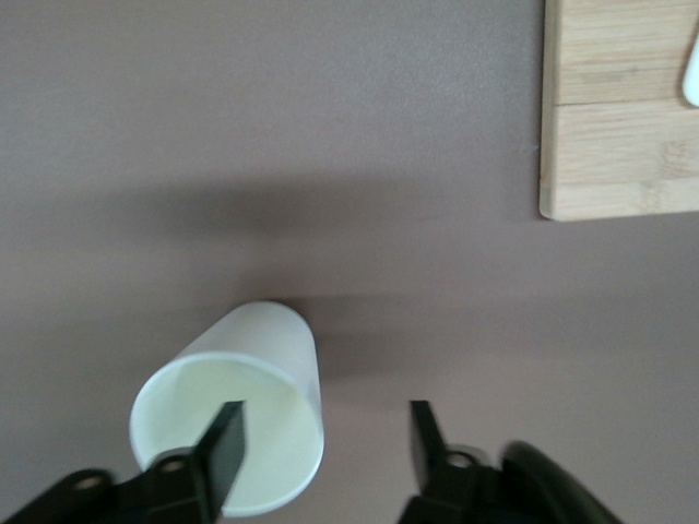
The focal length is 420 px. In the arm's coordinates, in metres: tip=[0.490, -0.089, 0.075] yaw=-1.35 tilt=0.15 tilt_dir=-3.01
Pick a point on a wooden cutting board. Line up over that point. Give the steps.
Wooden cutting board: at (617, 110)
Spot straight below the gripper: (325, 402)
Offset right in the picture ≈ 0.138 m
Offset up in the picture ≈ 0.118 m
Picture right, in the arm's axes = (cos(yaw), sin(yaw)) = (cos(-1.35), sin(-1.35)) = (0.219, -0.976)
Picture up, in the arm's axes = (-sin(yaw), cos(yaw)) = (0.976, 0.219)
Move = offset right × picture right + offset up × picture up = 0.138 × (0.219, -0.976) + 0.118 × (0.976, 0.219) = (0.145, -0.109) m
New position = tip + move = (0.490, -0.089) + (0.145, -0.109) = (0.635, -0.198) m
Length of the move = √(0.145² + (-0.109)²) = 0.181 m
Lined up already (within 0.02 m)? 0.181 ≥ 0.02, so no
